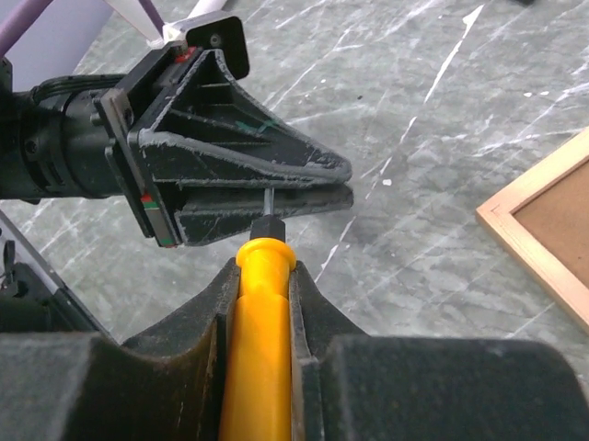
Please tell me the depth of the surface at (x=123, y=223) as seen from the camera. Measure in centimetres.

roughly 43.3cm

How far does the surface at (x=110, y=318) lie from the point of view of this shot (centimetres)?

roughly 39.8cm

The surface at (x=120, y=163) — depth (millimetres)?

roughly 160mm

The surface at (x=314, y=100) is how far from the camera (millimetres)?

roughly 381mm

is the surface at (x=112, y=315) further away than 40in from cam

no

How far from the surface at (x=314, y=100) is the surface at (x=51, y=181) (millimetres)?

roughly 252mm

